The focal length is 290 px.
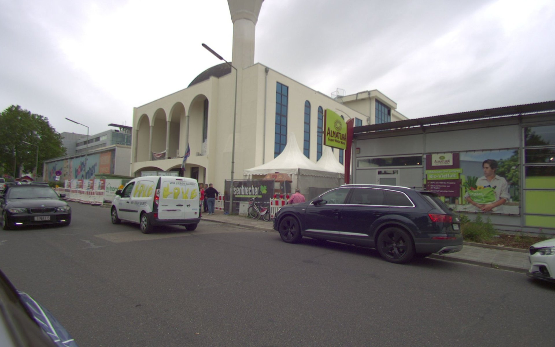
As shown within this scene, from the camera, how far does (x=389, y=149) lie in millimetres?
15818

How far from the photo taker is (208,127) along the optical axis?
2716 centimetres

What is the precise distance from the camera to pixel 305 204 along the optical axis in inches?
396

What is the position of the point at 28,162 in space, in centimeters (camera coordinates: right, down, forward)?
(-6623, -269, 7794)

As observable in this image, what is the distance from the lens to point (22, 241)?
714cm

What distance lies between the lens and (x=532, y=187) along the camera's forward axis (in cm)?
1181

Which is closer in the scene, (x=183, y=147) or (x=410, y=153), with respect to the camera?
(x=410, y=153)

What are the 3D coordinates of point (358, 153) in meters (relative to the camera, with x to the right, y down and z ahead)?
(5.01, -1.07, 16.98)

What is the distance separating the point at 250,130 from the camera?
24326 mm

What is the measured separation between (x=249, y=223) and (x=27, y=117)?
93.8 meters

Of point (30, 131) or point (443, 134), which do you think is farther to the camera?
point (30, 131)

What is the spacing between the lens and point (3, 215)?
28.8 feet

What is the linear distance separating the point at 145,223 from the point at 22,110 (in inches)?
3722

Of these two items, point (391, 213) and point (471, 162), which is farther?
point (471, 162)

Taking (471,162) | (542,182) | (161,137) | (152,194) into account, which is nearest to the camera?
(152,194)

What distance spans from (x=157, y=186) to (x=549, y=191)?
48.3 ft

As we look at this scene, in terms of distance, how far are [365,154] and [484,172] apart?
5674 mm

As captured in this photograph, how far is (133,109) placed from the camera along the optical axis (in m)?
38.7

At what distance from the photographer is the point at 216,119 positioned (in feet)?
90.3

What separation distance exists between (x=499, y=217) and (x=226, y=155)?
19017 mm

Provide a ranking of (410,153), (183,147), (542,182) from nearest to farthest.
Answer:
1. (542,182)
2. (410,153)
3. (183,147)

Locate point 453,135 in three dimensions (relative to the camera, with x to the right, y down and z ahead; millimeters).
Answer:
(8634, -1728, 13777)

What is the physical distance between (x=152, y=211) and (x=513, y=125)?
577 inches
